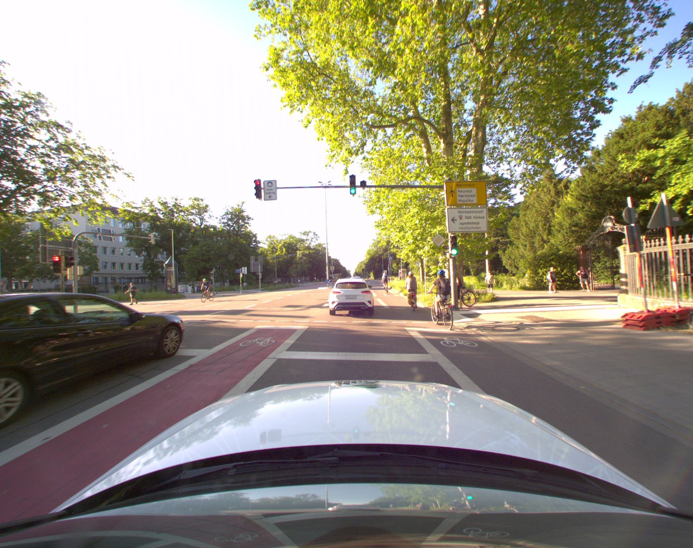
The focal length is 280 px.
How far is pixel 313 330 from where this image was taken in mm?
8086

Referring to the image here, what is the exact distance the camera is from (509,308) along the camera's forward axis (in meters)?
11.1

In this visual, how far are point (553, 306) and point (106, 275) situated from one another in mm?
77942

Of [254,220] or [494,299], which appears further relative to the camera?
[254,220]

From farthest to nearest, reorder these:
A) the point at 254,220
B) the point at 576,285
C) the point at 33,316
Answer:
1. the point at 254,220
2. the point at 576,285
3. the point at 33,316

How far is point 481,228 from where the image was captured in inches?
460

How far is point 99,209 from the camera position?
13.0 m

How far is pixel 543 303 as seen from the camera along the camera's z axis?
38.4 feet

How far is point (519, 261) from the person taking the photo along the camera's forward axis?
40096 millimetres

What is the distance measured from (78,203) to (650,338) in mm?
19211

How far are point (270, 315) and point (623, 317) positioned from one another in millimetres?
10950

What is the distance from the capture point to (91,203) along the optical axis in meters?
13.6

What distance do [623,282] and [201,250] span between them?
190 feet

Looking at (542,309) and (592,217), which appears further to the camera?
(592,217)

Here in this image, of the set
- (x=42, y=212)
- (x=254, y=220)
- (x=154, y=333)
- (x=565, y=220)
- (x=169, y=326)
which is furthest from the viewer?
(x=254, y=220)

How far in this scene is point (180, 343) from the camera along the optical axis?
5989mm

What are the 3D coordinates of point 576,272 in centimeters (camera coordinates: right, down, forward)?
(1691, -9, 2003)

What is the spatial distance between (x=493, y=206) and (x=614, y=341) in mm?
10677

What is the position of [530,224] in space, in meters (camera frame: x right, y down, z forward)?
(28.13, -7.39, 41.83)

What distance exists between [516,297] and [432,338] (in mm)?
10413

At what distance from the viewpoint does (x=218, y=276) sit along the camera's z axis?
5196cm

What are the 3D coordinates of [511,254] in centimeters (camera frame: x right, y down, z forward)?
(2837, -321, 4705)

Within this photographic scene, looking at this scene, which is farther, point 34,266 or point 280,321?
point 34,266
